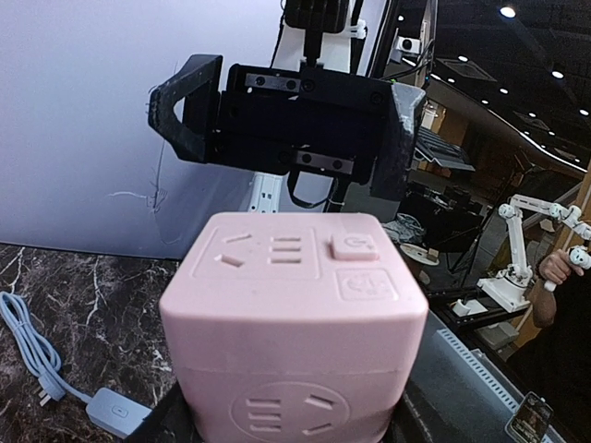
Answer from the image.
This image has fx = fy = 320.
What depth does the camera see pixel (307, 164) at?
19.1 centimeters
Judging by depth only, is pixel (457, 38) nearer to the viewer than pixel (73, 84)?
no
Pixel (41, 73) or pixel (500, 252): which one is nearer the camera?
pixel (41, 73)
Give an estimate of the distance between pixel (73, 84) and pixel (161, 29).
20.1 centimeters
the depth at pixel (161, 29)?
49.0 centimeters
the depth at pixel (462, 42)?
334.5 centimeters
